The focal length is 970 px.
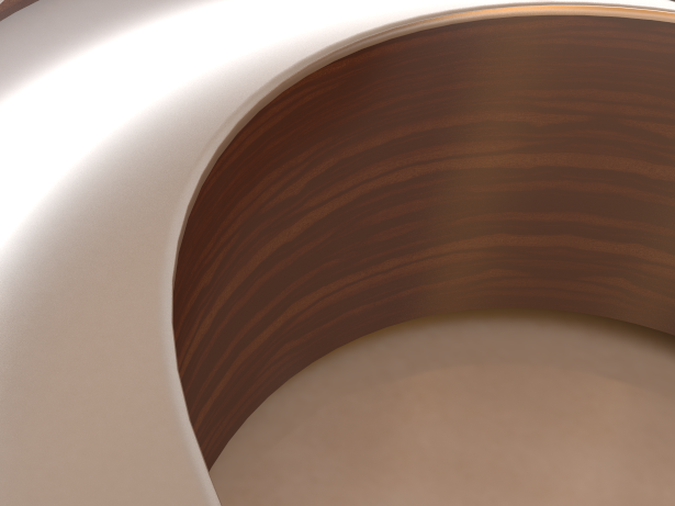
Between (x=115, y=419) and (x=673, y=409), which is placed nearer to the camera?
(x=115, y=419)

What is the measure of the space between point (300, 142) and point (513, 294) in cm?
79

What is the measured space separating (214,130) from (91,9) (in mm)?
357

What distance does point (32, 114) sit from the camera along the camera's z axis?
1218 millimetres

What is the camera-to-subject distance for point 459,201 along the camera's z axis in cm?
189

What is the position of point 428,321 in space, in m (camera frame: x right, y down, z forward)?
(0.21, 0.15, 2.20)

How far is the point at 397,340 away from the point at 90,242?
46.6 inches

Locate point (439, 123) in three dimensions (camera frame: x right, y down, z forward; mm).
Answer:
(183, -232, 1734)

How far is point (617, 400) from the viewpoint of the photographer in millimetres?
2080

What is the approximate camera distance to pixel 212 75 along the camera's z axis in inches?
52.6

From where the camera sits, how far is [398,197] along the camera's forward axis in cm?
180

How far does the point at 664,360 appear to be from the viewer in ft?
7.18

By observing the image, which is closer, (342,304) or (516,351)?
(342,304)

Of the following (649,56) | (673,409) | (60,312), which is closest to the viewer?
(60,312)

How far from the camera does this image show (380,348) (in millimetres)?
2123

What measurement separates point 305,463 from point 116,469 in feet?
3.50

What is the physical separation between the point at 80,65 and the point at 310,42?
0.33 m

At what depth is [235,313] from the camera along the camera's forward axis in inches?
61.7

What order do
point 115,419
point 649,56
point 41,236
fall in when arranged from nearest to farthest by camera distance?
point 115,419 → point 41,236 → point 649,56

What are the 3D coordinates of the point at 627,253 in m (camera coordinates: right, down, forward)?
(0.61, 0.00, 2.03)

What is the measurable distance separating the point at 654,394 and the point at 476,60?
0.89 meters

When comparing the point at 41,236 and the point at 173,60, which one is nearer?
the point at 41,236

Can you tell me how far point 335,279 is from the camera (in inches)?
72.1
